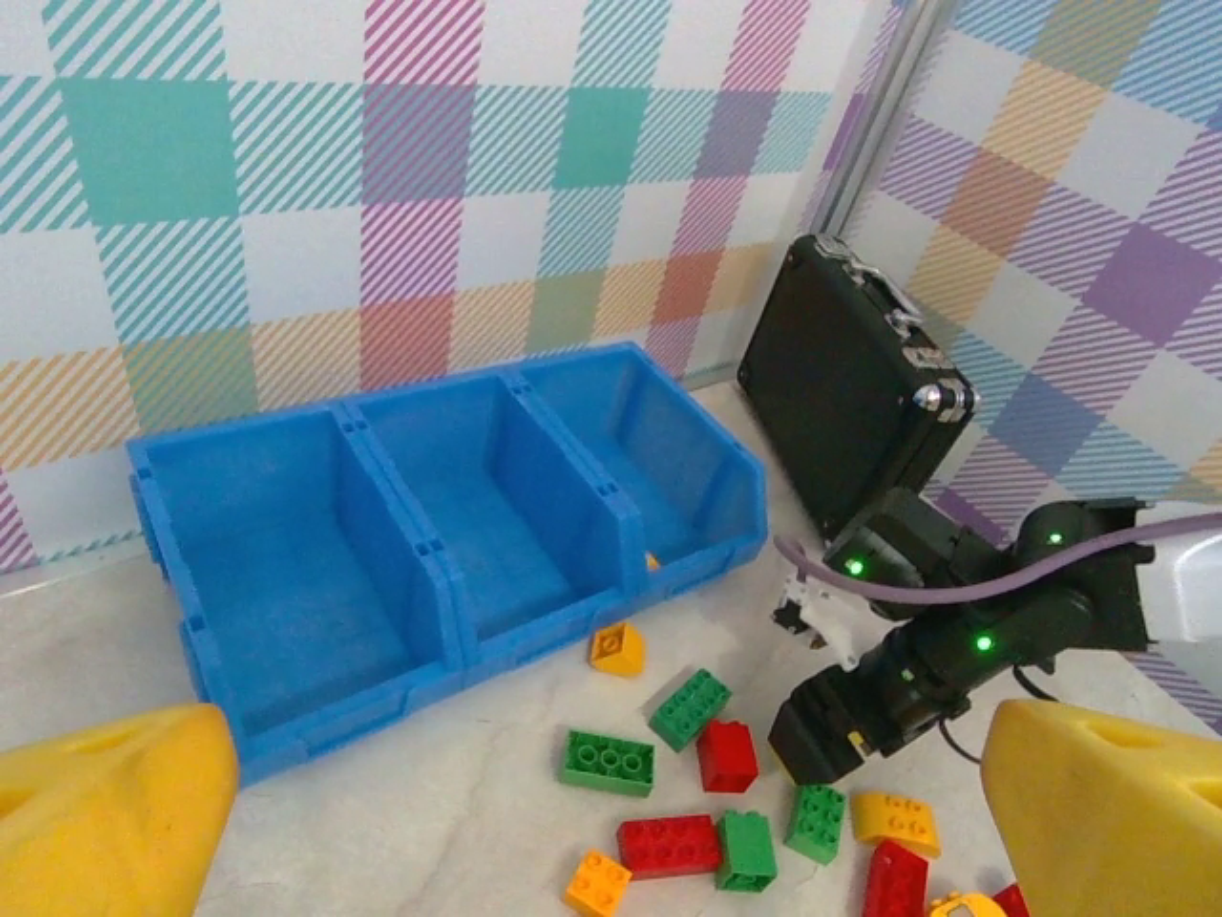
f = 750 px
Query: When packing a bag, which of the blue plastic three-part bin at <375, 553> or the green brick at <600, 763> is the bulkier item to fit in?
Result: the blue plastic three-part bin
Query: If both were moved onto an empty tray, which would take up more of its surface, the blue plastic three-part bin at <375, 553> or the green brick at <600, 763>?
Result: the blue plastic three-part bin
